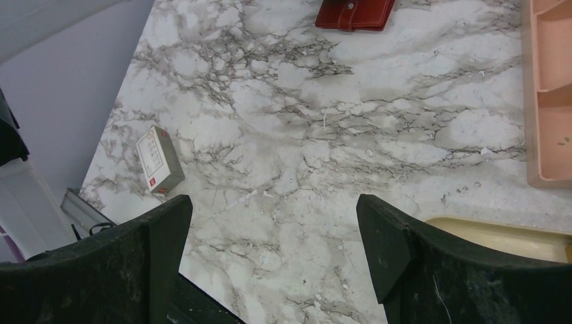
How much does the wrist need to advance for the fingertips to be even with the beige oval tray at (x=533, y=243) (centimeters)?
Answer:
~3.4 cm
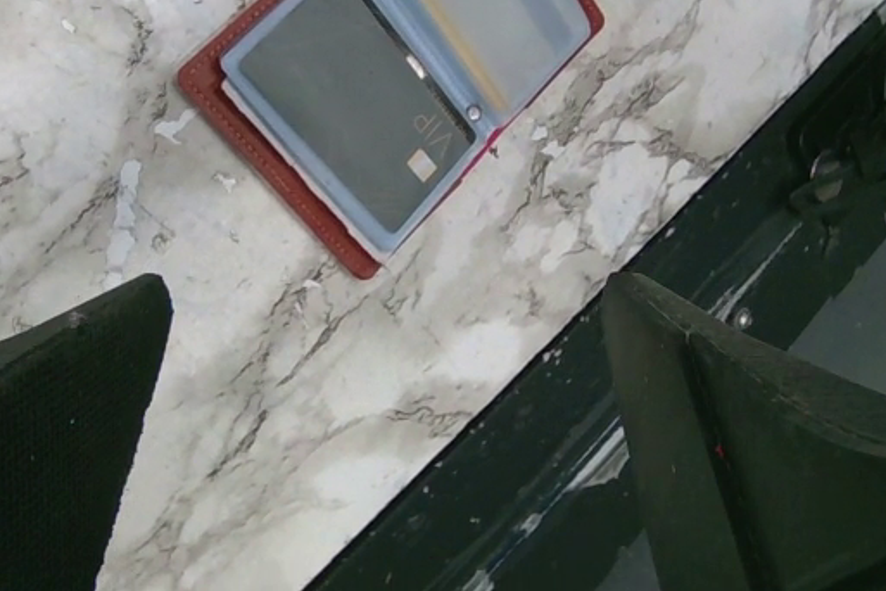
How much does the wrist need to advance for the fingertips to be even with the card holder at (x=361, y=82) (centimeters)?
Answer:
~12.3 cm
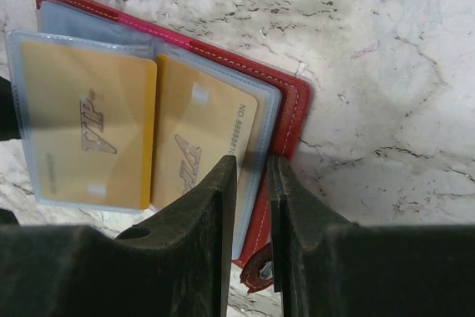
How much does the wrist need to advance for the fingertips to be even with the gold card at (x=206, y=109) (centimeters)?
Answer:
~2.3 cm
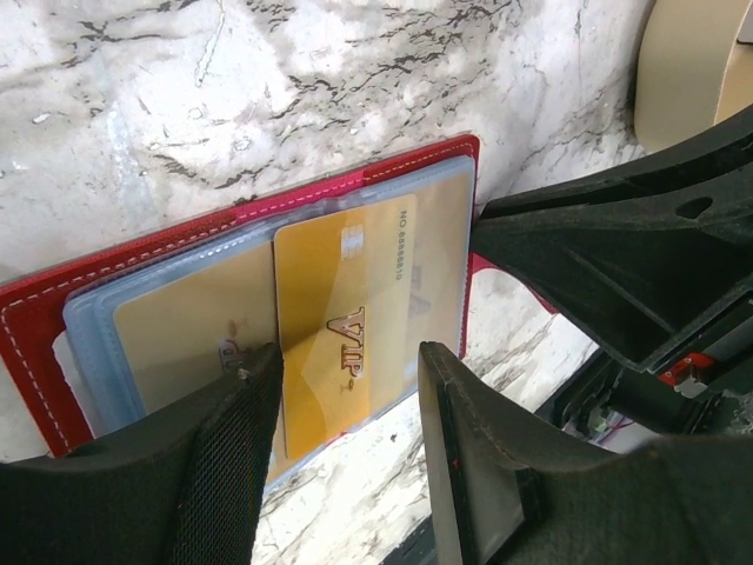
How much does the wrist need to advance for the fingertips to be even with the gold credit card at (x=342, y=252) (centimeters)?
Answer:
~2.8 cm
